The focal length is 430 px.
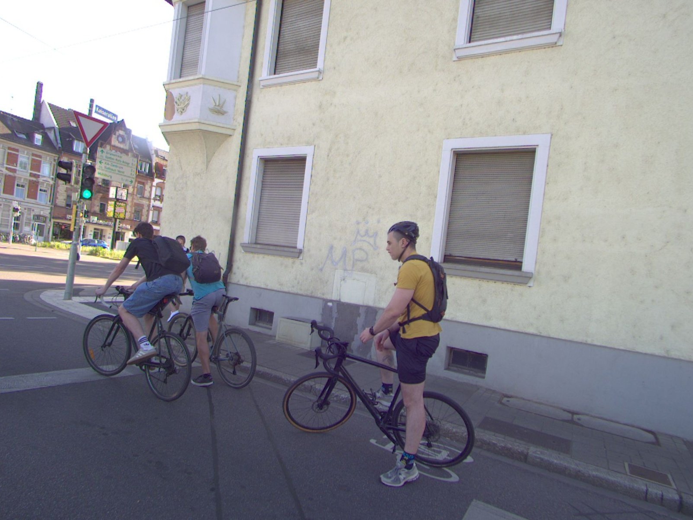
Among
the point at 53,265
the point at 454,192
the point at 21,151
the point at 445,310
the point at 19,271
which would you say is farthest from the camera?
the point at 21,151

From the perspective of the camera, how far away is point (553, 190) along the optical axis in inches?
243

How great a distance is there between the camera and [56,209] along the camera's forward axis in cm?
5353

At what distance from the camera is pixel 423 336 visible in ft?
10.8

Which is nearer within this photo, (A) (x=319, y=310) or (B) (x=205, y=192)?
(A) (x=319, y=310)

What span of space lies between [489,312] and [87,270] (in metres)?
19.5

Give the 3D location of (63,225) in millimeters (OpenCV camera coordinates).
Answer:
(-43606, -5059, 64048)

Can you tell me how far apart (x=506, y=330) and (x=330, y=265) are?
124 inches

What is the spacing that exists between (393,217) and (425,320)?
4.14m

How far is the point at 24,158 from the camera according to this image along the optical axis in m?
50.2

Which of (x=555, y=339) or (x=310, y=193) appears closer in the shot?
(x=555, y=339)

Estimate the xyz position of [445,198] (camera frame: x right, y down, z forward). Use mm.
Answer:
(1556, -937, 6878)

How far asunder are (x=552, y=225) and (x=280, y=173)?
16.8 ft

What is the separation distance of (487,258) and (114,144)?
64.6m

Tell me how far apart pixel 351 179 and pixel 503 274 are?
306cm

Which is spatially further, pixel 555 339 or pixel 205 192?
pixel 205 192

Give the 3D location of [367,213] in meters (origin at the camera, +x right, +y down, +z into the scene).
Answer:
(0.37, -0.78, 7.52)

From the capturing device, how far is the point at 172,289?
14.1ft

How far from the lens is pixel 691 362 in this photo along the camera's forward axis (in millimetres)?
5272

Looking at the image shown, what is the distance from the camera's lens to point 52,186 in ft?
174

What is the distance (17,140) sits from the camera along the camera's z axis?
49319 mm

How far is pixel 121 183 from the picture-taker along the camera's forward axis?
10.7m

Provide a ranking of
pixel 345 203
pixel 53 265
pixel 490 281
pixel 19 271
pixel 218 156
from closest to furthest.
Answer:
1. pixel 490 281
2. pixel 345 203
3. pixel 218 156
4. pixel 19 271
5. pixel 53 265
